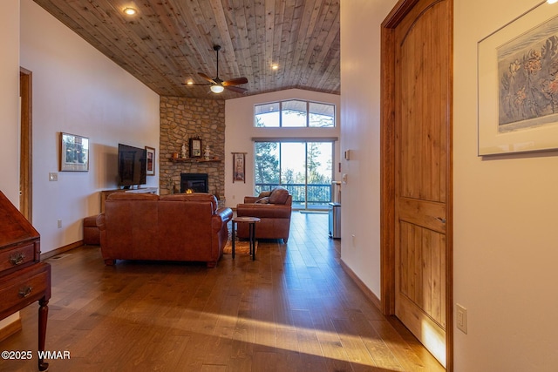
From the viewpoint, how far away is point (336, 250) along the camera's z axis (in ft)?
14.3

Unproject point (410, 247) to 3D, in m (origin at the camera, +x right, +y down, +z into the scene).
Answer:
(0.96, 0.45, 2.04)

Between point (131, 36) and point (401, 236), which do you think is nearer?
point (401, 236)

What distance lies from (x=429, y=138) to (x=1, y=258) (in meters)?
2.42

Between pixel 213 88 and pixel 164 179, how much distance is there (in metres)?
4.12

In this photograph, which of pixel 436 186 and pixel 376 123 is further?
pixel 376 123

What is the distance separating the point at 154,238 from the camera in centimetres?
341

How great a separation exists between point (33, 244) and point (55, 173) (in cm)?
326

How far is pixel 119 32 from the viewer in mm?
4617

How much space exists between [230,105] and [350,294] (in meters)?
7.90

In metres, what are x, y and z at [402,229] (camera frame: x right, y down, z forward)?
(0.95, 0.34, 2.16)

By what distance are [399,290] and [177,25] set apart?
4970mm

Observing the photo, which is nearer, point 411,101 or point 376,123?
point 411,101

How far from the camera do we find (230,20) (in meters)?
4.69

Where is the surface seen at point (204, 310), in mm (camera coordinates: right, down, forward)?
(-623, 1042, 2332)

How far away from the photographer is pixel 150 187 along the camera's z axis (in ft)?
25.0

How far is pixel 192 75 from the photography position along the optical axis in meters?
6.86

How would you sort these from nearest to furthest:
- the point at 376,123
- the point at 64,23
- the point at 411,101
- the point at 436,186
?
the point at 436,186 → the point at 411,101 → the point at 376,123 → the point at 64,23

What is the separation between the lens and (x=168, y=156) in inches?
339

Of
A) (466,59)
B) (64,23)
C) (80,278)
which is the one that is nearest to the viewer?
(466,59)

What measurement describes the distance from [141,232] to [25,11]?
3.18 metres

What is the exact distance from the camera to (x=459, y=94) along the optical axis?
143 cm

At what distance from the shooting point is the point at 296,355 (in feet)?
5.73
